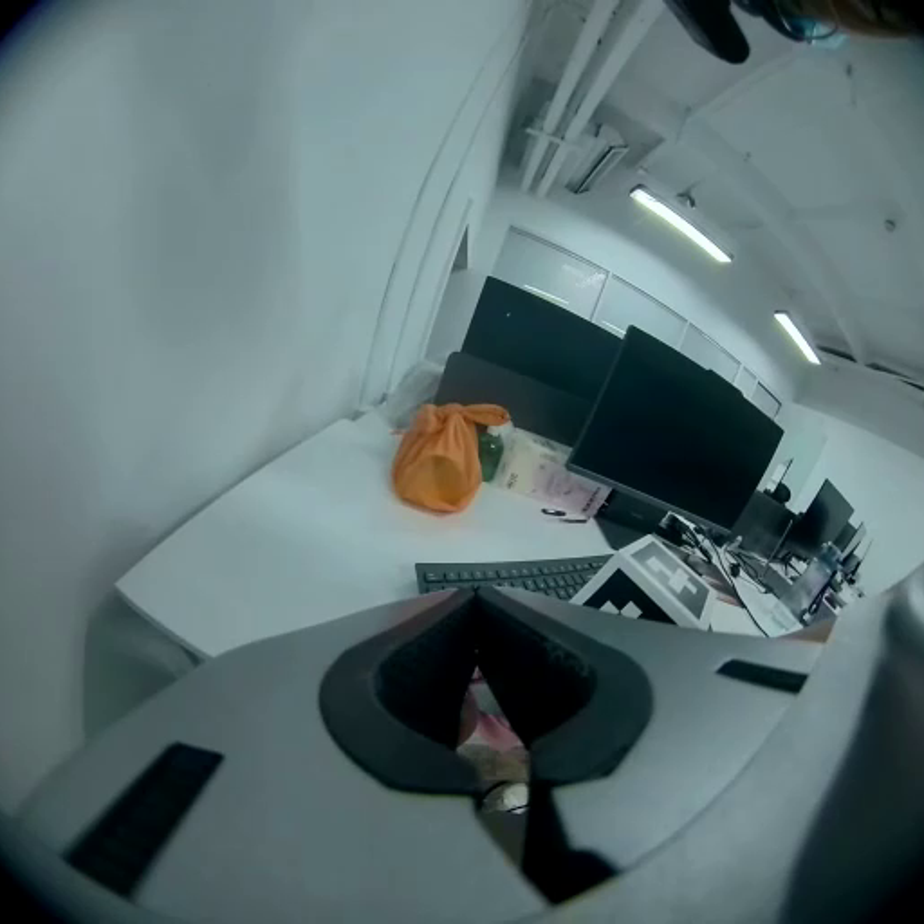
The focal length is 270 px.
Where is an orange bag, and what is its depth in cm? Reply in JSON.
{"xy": [435, 473], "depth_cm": 42.1}
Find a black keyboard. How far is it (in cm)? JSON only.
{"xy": [560, 578], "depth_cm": 36.9}
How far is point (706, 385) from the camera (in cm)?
46.6
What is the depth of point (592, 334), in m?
0.673
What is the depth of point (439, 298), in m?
1.528
